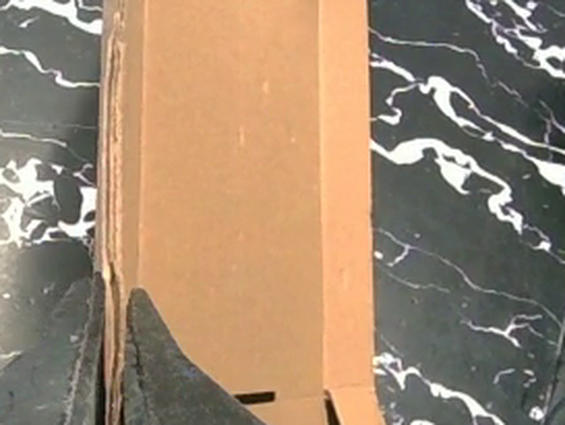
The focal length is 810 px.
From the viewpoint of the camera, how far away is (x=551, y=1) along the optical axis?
53.2cm

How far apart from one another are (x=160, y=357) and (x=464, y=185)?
14.64 inches

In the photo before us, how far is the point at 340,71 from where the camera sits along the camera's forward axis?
40.0 centimetres

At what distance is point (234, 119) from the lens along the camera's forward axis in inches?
12.99

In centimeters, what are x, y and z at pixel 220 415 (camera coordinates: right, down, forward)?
(-0.7, 2.2, 8.7)

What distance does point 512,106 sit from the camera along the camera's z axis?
1.609 feet

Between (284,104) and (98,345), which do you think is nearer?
(98,345)

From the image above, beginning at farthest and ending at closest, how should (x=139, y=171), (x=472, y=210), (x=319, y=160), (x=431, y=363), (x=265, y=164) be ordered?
(x=472, y=210) > (x=431, y=363) > (x=319, y=160) > (x=265, y=164) > (x=139, y=171)

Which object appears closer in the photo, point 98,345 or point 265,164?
point 98,345

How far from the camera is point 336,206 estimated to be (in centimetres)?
38.5

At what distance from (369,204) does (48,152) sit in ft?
0.509

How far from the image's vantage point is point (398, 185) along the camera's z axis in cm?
44.3

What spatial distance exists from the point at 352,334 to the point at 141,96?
0.515 ft

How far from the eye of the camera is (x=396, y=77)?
18.46 inches

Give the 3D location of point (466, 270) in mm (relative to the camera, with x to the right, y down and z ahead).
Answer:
(91, 29, 439)

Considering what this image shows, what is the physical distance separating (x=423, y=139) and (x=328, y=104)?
0.088 meters

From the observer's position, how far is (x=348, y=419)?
370 millimetres

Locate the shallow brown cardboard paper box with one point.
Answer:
(230, 137)
